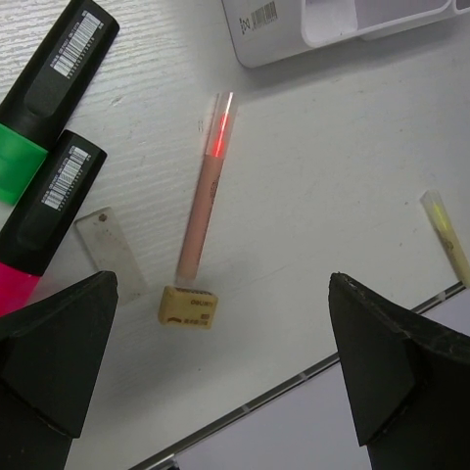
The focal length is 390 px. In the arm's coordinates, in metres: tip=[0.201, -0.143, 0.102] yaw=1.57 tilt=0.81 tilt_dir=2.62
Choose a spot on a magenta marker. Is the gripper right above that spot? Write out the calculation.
Magenta marker: pixel (21, 254)
Spot straight below the gripper: (156, 238)
Offset right in the picture ≈ -0.072 m
Offset up in the picture ≈ 0.001 m
Picture right, in the arm's axes = (cos(yaw), sin(yaw)) = (cos(1.57), sin(1.57)) = (0.001, 1.000)
Picture up, in the arm's axes = (-sin(yaw), cos(yaw)) = (-1.000, 0.001)
Move = offset right × picture right + offset up × picture up = -0.072 × (0.001, 1.000) + 0.001 × (-1.000, 0.001) = (-0.001, -0.072) m
New position = tip + move = (0.201, -0.143) + (-0.001, -0.072) = (0.200, -0.215) m
Distance to move = √((-0.001)² + (-0.072)²) = 0.072 m
Lined up (within 0.02 m)? 0.072 ≥ 0.02, so no
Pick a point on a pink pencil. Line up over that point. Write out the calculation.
Pink pencil: pixel (225, 105)
Spot straight below the gripper: (156, 238)
Offset right in the picture ≈ 0.043 m
Offset up in the picture ≈ 0.077 m
Picture right, in the arm's axes = (cos(yaw), sin(yaw)) = (cos(1.57), sin(1.57)) = (0.001, 1.000)
Picture up, in the arm's axes = (-sin(yaw), cos(yaw)) = (-1.000, 0.001)
Move = offset right × picture right + offset up × picture up = 0.043 × (0.001, 1.000) + 0.077 × (-1.000, 0.001) = (-0.077, 0.043) m
New position = tip + move = (0.201, -0.143) + (-0.077, 0.043) = (0.124, -0.100) m
Distance to move = √((-0.077)² + 0.043²) = 0.088 m
Lined up to begin with (within 0.02 m)? 0.088 ≥ 0.02, so no
